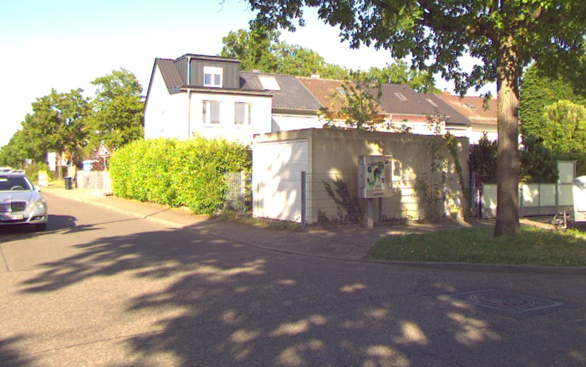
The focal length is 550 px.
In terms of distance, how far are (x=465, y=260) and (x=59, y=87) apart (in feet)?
192

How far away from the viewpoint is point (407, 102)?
4097 centimetres

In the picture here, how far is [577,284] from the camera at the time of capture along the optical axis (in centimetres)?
763

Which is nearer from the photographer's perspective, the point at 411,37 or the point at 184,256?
the point at 184,256

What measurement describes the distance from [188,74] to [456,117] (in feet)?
75.8

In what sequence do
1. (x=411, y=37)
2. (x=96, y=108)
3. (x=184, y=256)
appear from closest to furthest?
(x=184, y=256) → (x=411, y=37) → (x=96, y=108)

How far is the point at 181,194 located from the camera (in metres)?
19.9

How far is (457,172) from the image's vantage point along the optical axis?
16.9 m

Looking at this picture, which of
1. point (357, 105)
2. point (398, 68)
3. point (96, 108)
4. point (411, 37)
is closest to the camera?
point (411, 37)

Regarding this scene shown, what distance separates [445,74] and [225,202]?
8.01 metres

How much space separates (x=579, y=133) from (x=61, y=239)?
24.9 metres

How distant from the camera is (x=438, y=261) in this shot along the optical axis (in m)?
9.29

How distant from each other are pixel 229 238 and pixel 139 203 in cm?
1095

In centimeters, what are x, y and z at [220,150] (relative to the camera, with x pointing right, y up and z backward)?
(-228, 100, -1699)

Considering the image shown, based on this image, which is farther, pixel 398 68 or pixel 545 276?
pixel 398 68

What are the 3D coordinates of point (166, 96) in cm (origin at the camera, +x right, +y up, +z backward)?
(-786, 523, -3333)

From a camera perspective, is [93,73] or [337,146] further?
[93,73]

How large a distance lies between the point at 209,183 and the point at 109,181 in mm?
15508

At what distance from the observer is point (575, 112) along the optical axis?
90.1 ft

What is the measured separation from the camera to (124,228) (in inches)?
513

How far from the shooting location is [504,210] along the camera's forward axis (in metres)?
11.4

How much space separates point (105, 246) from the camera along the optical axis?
32.4 ft

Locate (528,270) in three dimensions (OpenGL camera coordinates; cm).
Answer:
(361, -127, -870)
